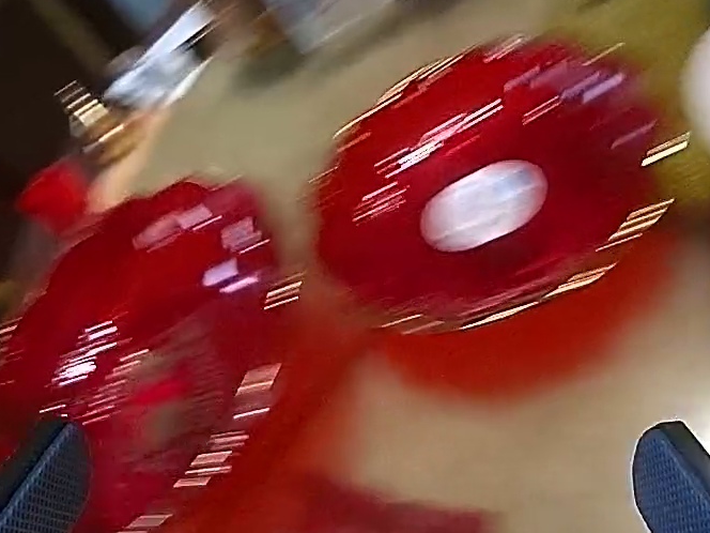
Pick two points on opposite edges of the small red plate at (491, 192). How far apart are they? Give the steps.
Real span: about 14.6 cm
Edge pixels: (317, 250), (654, 115)
Span in the image = sqrt((654 - 317)^2 + (250 - 115)^2) = 363 px
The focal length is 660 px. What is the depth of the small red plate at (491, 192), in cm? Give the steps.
Distance from the camera = focal length * real span / span in the image = 660 * 14.6 / 363 = 26.5 cm
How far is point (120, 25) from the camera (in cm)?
165.7
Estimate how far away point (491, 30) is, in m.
0.409
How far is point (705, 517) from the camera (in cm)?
8.1
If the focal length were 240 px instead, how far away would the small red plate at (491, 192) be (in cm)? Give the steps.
Distance from the camera = focal length * real span / span in the image = 240 * 14.6 / 363 = 9.7 cm
